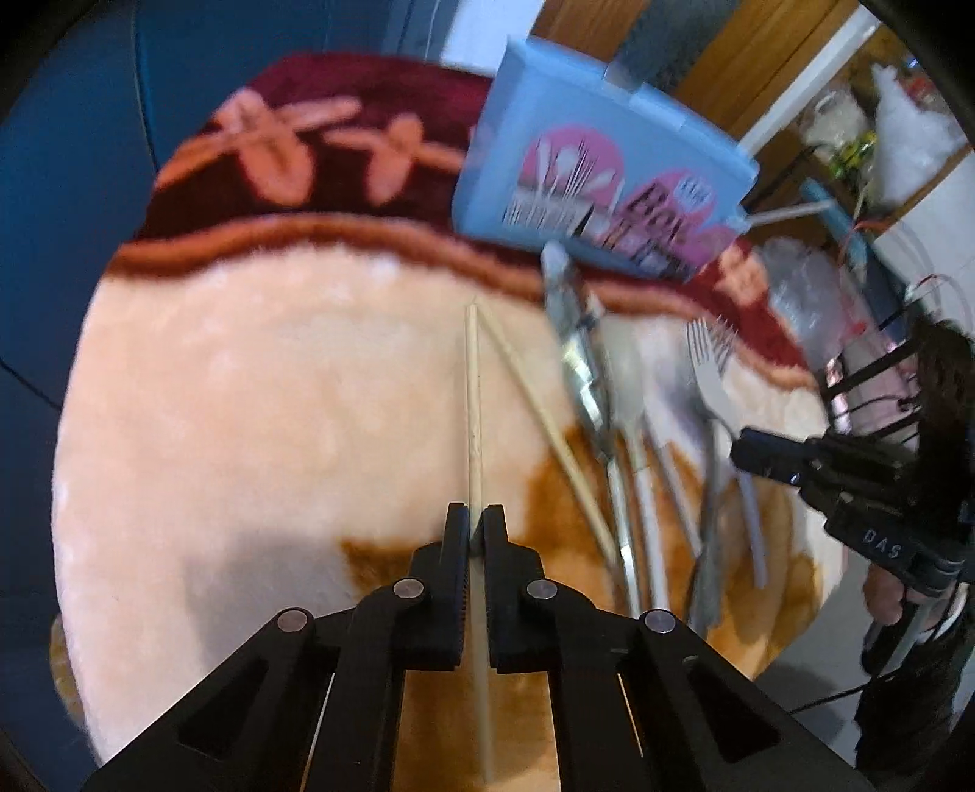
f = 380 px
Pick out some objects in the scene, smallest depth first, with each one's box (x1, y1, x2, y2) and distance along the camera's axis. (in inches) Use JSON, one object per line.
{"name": "light blue plastic box", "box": [452, 39, 758, 280], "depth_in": 6.0}
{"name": "metal tongs", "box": [541, 242, 642, 618], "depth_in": 6.5}
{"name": "metal spoon", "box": [600, 316, 670, 610], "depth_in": 6.7}

